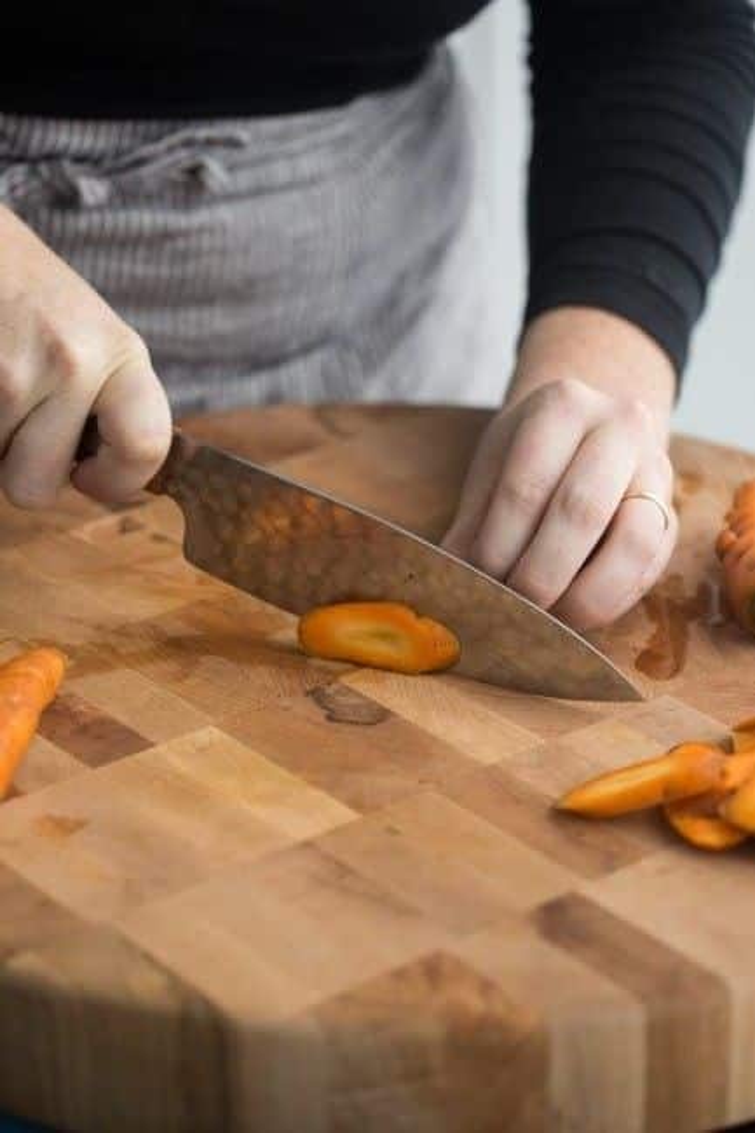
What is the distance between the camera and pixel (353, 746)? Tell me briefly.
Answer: The distance between the lens and pixel (353, 746) is 105.9 centimetres.
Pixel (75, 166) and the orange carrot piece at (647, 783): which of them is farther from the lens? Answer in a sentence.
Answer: Of pixel (75, 166) and the orange carrot piece at (647, 783), the one sitting further away is pixel (75, 166).
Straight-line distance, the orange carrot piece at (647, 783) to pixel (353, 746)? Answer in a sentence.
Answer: The distance from the orange carrot piece at (647, 783) to pixel (353, 746) is 11.2 centimetres.
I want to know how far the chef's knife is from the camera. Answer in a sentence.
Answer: In this image, the depth of the chef's knife is roughly 112.5 centimetres.
